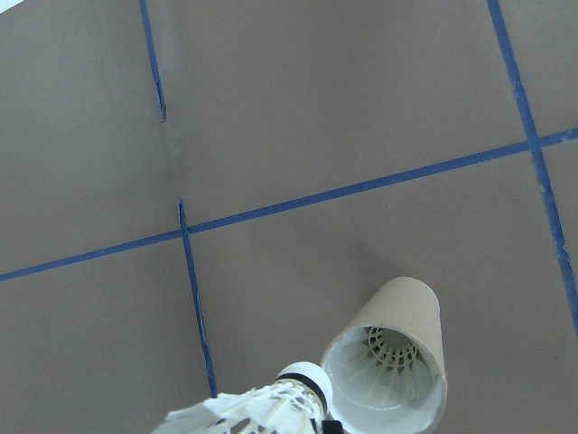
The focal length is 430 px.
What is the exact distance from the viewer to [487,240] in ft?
1.372

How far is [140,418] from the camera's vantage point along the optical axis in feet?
1.800

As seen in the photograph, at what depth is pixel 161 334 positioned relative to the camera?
0.540m

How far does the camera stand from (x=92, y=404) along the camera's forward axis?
574 mm

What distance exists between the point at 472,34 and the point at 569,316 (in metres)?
0.288

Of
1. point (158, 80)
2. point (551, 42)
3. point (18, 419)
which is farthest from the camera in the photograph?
point (18, 419)

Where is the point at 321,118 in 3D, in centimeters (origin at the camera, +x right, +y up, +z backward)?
(3.7, 11.8, -47.5)

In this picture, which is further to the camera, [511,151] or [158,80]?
[158,80]

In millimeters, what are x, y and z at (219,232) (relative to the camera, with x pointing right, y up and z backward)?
(-84, -10, -515)

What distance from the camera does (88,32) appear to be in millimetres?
584

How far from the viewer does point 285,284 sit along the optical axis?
0.486 meters

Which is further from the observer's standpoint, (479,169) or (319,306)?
(319,306)

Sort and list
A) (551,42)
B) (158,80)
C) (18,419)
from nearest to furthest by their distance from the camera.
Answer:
(551,42), (158,80), (18,419)

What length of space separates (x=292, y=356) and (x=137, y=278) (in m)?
0.226

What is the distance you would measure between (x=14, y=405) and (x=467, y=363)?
62.5 centimetres

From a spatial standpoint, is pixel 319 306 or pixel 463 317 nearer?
pixel 463 317

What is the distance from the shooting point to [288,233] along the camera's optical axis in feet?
1.594

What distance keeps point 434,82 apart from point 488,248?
0.176 m

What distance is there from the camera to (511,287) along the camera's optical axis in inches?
16.16

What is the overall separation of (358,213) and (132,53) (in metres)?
0.366

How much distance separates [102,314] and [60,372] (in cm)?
11.3

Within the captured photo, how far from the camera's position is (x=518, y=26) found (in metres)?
0.411

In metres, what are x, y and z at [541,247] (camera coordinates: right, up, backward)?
(0.240, -0.022, -0.403)
